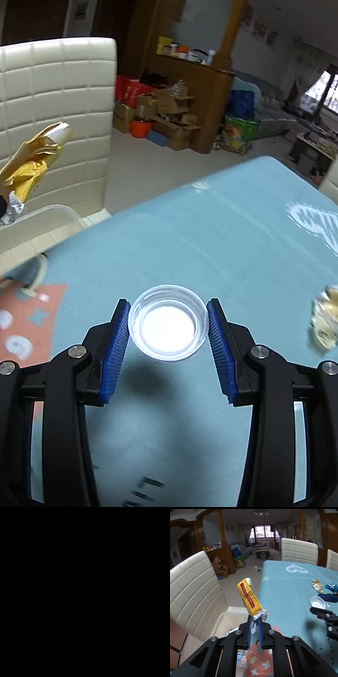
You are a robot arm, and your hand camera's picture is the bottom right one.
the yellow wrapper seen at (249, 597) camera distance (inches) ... 5.2
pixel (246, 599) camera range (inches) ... 5.2
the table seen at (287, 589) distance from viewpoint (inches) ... 11.7
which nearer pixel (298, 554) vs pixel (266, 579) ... pixel (266, 579)
